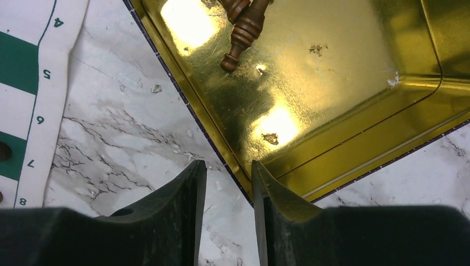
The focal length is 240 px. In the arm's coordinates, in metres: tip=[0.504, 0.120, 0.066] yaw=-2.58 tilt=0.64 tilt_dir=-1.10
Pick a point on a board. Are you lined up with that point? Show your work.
Board: pixel (40, 22)
Going straight down, the gripper lands at: (226, 145)
Offset right in the picture ~ -0.124 m
Offset up in the picture ~ 0.090 m
Picture right, in the arm's axes = (cos(yaw), sin(yaw)) = (cos(-2.58), sin(-2.58)) = (-0.846, -0.533)
Picture up, in the arm's axes = (-sin(yaw), cos(yaw)) = (0.533, -0.846)
Move = offset right * picture right + offset up * picture up = -0.124 * (-0.846, -0.533) + 0.090 * (0.533, -0.846) = (0.153, -0.010) m
Goal = tip + move = (0.504, 0.120) + (0.153, -0.010) = (0.657, 0.110) m
Length of the move = sqrt(0.153**2 + (-0.010)**2) = 0.153 m
Lined up (within 0.02 m)? 0.153 >= 0.02, so no
